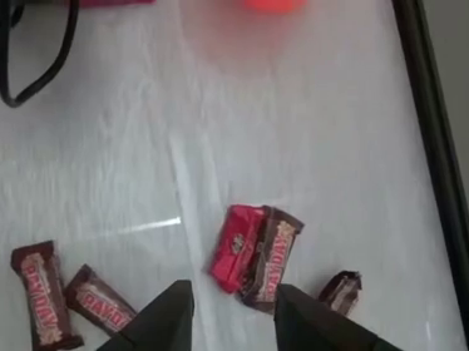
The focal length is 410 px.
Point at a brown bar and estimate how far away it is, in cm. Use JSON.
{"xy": [34, 258], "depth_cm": 34.3}
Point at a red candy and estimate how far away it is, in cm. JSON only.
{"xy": [245, 217], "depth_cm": 37.7}
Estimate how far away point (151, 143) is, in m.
0.385
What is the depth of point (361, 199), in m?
0.415
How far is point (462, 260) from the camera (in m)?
0.416
